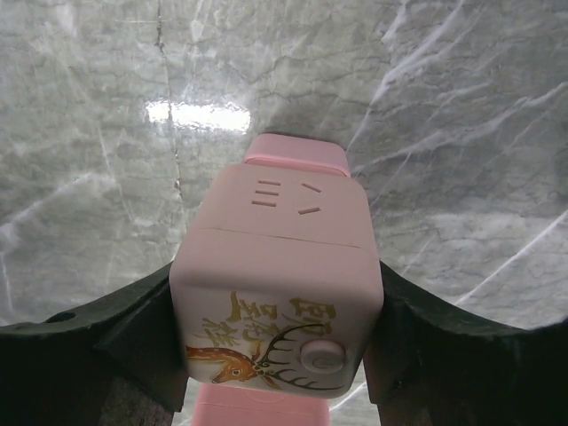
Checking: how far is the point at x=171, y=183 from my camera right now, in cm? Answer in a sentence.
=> In this image, the depth of the point at x=171, y=183 is roughly 17.6 cm.
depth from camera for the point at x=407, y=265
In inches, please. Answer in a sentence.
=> Looking through the camera, the point at x=407, y=265 is about 7.4 in away.
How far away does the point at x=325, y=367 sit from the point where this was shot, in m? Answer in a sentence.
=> From the lens, the point at x=325, y=367 is about 0.099 m away.
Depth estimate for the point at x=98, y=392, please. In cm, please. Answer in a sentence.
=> In this image, the depth of the point at x=98, y=392 is roughly 6.9 cm.
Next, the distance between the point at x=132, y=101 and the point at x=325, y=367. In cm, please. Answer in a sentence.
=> The distance separating the point at x=132, y=101 and the point at x=325, y=367 is roughly 13.5 cm.
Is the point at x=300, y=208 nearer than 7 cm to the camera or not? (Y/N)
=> N
